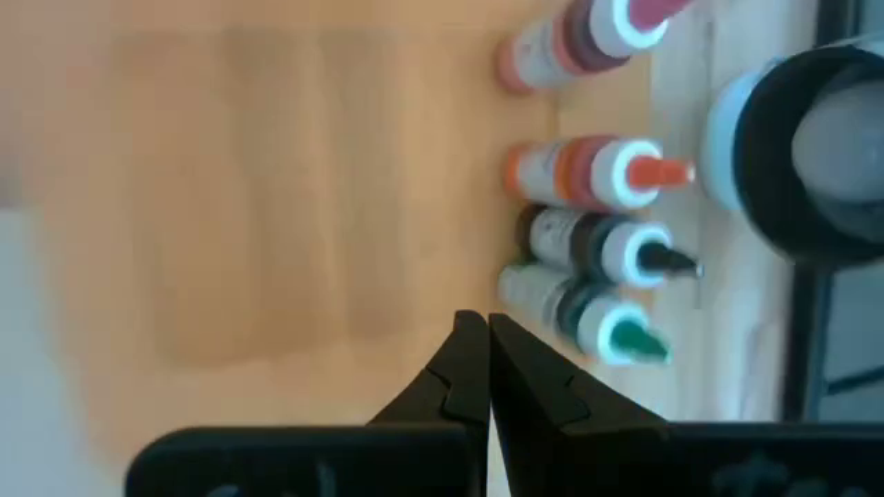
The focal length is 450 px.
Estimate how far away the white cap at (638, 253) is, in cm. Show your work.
Actual span: about 2.8 cm
Endpoints: (638, 222), (638, 287)
Span in pixels = 287 - 222 = 65 px
Distance = focal length * actual span / span in pixels = 450 * 2.8 / 65 = 19.4 cm
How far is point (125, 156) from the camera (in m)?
0.21
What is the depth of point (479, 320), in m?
0.10
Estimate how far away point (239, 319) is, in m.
0.23
